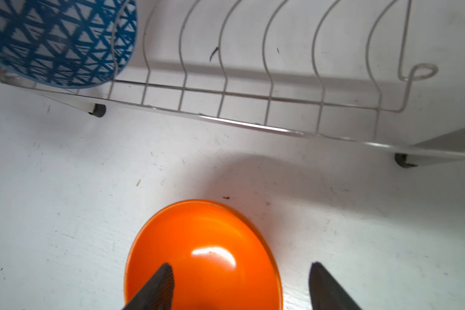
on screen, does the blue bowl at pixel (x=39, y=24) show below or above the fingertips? above
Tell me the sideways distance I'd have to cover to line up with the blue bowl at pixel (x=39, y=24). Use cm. 15.4 cm to the left
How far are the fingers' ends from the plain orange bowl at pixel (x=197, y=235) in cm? 7.3 cm
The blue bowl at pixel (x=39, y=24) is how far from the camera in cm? 15.6 cm
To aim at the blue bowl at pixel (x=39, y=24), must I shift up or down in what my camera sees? up
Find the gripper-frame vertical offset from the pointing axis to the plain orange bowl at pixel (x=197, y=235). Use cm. 3.6 cm down
